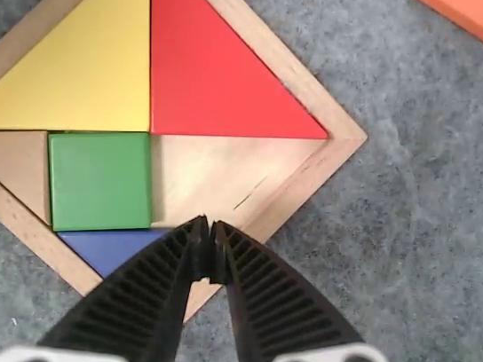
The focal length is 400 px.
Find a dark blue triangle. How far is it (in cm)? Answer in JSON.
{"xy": [103, 247], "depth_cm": 15.6}
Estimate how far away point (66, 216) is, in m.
0.153
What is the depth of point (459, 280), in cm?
18.0
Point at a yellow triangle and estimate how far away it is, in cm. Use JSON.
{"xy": [82, 70], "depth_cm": 15.0}
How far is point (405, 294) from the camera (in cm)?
17.8
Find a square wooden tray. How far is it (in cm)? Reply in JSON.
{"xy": [338, 144], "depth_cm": 16.5}
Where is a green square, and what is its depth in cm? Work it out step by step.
Location: (99, 180)
Endpoints: (49, 182), (150, 180)
Span in pixels = √((150 − 49)² + (182 − 180)²) = 101 px
Real span ≈ 3.7 cm
Distance = focal length × real span ÷ span in pixels = 400 × 3.7 ÷ 101 = 14.7 cm
